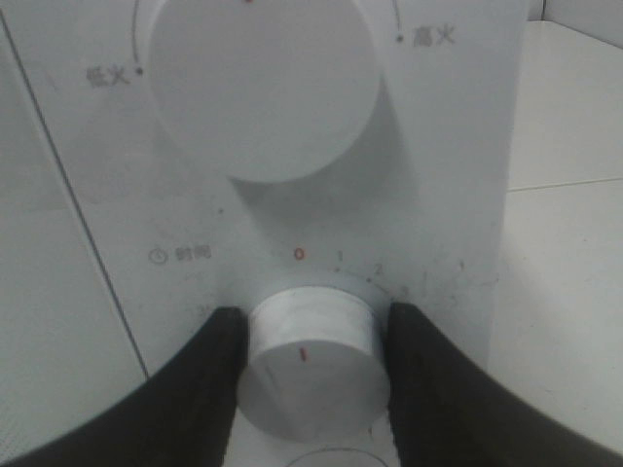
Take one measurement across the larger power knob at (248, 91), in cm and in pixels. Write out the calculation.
True size ≈ 3.5 cm
Edges: (153, 91), (377, 91)
Apparent size = 377 − 153 = 224 px
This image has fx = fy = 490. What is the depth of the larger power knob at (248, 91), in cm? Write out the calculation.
Depth = focal length × true size ÷ apparent size = 490 × 3.5 ÷ 224 = 7.7 cm
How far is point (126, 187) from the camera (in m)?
0.104
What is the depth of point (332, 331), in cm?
10.7
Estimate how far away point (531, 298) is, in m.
0.293
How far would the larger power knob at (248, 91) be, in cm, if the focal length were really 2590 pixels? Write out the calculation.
Depth = focal length × true size ÷ apparent size = 2590 × 3.5 ÷ 224 = 40.5 cm
